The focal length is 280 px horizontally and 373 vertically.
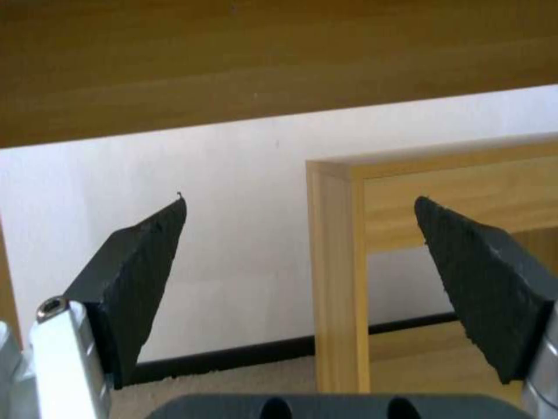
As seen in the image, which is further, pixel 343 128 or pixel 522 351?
pixel 343 128

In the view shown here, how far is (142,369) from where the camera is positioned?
0.879 m

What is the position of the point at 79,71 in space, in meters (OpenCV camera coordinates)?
(-0.369, -0.195, 0.520)

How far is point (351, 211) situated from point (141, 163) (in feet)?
2.212

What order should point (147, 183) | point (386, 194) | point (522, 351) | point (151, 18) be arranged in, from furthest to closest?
point (147, 183) > point (151, 18) > point (386, 194) > point (522, 351)

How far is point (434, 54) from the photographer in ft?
1.831

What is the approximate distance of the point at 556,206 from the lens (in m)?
0.389

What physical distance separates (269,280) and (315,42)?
21.56 inches

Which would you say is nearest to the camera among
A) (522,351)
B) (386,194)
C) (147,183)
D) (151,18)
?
(522,351)

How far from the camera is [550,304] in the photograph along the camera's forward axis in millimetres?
68

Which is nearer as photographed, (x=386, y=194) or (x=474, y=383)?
(x=386, y=194)

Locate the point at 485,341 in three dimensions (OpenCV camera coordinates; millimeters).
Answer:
(64, 30, 87)

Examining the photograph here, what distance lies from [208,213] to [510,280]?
2.712 feet

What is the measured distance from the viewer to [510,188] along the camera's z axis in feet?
1.254

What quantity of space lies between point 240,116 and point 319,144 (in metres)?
0.359

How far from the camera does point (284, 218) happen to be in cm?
87.4

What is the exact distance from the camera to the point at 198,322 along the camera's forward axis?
0.888 meters

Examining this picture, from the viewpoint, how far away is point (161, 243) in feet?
0.327

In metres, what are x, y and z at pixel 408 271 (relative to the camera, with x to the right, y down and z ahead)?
(0.419, 0.147, 0.906)

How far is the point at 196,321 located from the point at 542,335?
2.985ft

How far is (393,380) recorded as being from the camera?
2.122ft

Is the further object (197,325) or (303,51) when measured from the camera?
(197,325)

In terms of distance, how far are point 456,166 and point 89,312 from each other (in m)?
0.422
